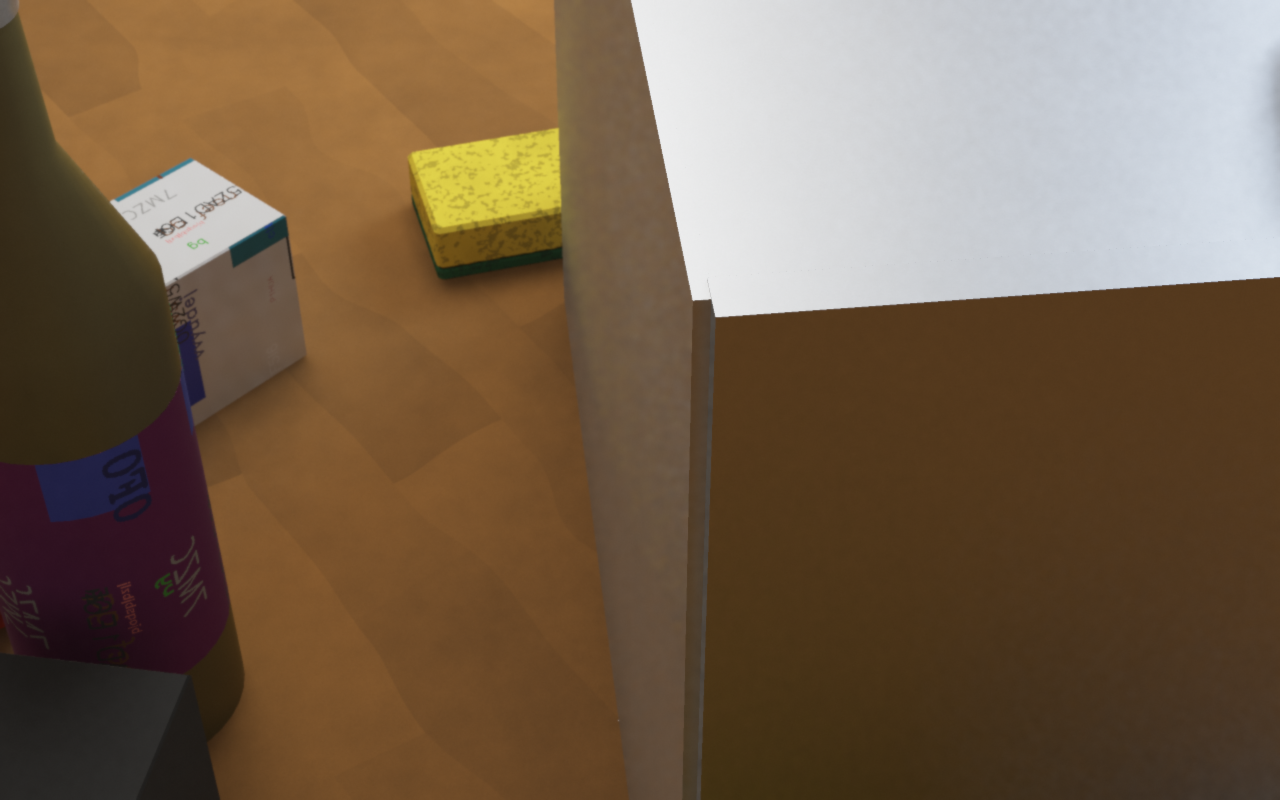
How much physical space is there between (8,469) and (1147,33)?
359mm

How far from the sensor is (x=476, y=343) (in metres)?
0.87

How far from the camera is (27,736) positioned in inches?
23.49

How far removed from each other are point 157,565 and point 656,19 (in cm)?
28.9

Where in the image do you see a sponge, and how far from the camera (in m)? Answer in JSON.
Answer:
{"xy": [489, 203], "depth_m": 0.902}

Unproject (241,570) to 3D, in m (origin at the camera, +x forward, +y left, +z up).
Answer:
(0.773, 0.155, -0.066)

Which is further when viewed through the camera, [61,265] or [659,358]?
[61,265]

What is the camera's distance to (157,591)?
65.2 centimetres

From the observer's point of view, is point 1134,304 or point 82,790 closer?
point 1134,304

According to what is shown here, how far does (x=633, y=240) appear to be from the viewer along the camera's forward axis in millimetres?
500

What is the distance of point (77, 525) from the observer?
61.9 centimetres

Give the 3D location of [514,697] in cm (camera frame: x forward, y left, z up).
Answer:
(72.6, 4.6, -10.9)

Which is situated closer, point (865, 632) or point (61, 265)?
point (865, 632)

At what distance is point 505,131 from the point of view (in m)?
1.00

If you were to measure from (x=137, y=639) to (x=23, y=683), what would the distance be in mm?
54

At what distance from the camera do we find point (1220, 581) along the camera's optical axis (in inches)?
17.24

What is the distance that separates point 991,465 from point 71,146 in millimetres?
694

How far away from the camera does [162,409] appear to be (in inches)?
24.31
